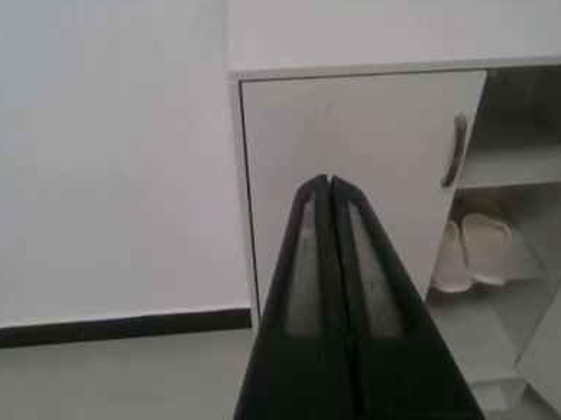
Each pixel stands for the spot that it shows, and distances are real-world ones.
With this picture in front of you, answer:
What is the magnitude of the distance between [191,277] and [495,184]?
24.03 inches

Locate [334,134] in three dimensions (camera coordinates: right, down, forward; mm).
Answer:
(53, -73, 461)

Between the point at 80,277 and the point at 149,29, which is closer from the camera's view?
the point at 149,29

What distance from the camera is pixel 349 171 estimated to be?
19.34 inches

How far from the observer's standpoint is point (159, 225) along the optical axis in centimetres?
87.5

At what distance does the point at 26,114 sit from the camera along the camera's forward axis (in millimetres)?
714

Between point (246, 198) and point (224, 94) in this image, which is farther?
point (224, 94)

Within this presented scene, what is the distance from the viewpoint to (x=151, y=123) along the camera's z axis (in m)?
0.740

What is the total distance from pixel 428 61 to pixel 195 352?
82.4 cm

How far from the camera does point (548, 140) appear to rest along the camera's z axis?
2.307 ft

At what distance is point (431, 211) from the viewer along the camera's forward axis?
0.549 metres

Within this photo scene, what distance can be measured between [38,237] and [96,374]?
336 millimetres

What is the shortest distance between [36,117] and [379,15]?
51.8 centimetres

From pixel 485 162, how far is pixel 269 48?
1.231 feet

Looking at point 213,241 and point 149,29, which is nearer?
point 149,29

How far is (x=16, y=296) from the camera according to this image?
37.93 inches

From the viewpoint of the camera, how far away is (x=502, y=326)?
92.0 centimetres

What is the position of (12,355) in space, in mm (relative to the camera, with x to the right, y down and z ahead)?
(-587, 320, 1045)

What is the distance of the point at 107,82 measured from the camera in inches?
27.35

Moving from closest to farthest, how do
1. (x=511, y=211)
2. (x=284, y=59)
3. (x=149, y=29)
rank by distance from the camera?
(x=284, y=59) < (x=149, y=29) < (x=511, y=211)

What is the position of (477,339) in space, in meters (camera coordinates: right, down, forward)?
(0.382, 0.252, 0.905)

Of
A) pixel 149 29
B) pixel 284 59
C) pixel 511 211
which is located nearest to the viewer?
pixel 284 59
